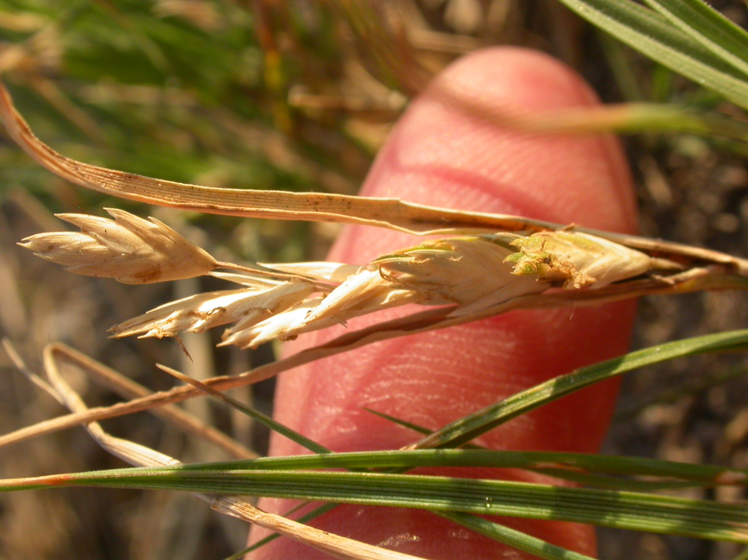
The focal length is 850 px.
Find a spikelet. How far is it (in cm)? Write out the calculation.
Position in the image: (399, 288)
Opposite edges: (224, 335), (546, 283)
Span in pixels = √((546 − 224)² + (335 − 283)²) = 326 px
Actual span ≈ 1.8 cm
Depth = focal length × actual span ÷ span in pixels = 850 × 1.8 ÷ 326 = 4.7 cm
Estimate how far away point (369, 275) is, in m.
0.045
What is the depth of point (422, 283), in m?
0.046
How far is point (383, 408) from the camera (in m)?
0.063
